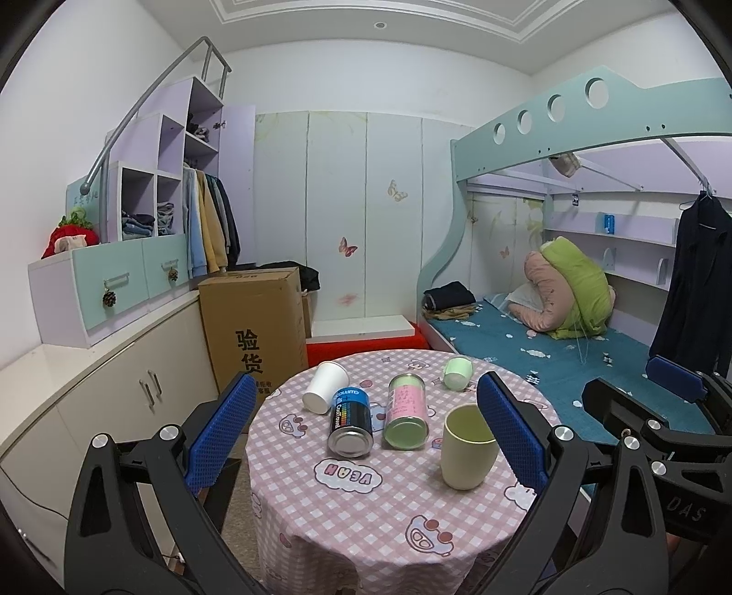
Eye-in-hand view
I want the one farther from the camera, the spot at 304,506 or the spot at 200,381. -> the spot at 200,381
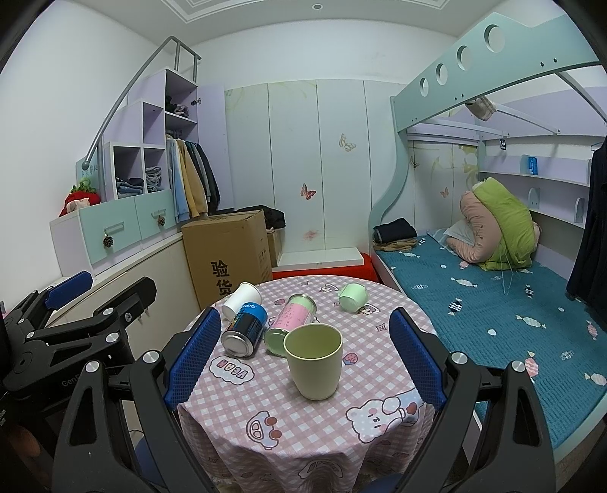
I want the one farther from the camera, the spot at 384,274 or the spot at 193,366. -> the spot at 384,274
